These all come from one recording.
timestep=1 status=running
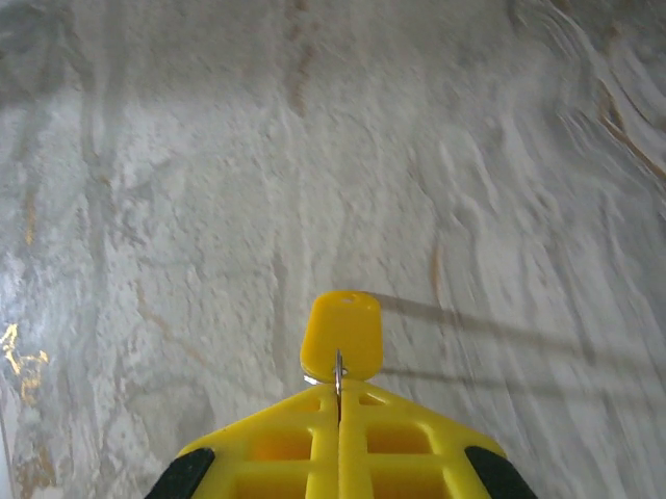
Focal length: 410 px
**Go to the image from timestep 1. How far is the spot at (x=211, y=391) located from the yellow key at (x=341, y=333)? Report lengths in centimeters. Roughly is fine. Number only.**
6

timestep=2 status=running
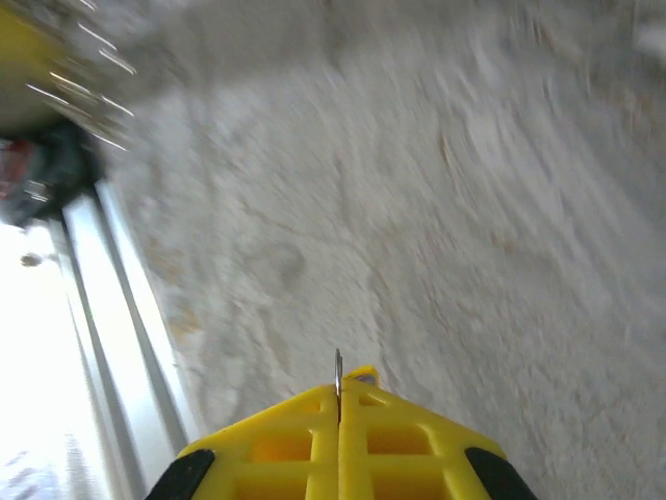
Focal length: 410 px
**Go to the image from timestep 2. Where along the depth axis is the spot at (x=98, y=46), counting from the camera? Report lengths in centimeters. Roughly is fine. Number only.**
34

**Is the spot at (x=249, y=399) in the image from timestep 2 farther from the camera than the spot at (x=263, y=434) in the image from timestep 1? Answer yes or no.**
Yes

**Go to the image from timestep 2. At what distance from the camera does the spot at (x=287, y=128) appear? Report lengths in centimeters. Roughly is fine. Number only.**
25

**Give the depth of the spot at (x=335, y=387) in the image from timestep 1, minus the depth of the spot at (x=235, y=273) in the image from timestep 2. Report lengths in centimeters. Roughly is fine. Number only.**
-14

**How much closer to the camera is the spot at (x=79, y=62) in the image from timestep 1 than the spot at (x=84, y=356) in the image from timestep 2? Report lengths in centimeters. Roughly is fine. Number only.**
3

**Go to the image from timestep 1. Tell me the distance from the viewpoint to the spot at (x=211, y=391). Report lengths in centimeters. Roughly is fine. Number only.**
15

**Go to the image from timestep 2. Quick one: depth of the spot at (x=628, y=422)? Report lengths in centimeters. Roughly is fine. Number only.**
15

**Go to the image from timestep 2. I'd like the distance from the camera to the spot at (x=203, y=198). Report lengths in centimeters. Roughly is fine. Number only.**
25

